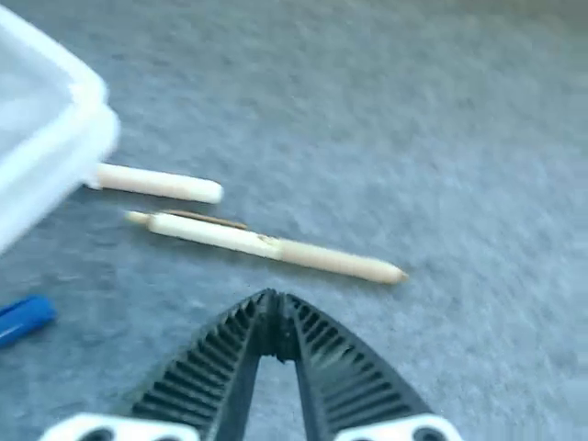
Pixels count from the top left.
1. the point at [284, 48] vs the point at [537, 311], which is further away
point at [284, 48]
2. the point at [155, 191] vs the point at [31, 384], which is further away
point at [155, 191]
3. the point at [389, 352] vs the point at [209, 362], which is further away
point at [389, 352]
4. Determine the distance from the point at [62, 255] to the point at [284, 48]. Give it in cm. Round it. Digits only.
18
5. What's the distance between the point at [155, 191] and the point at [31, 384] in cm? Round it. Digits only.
10
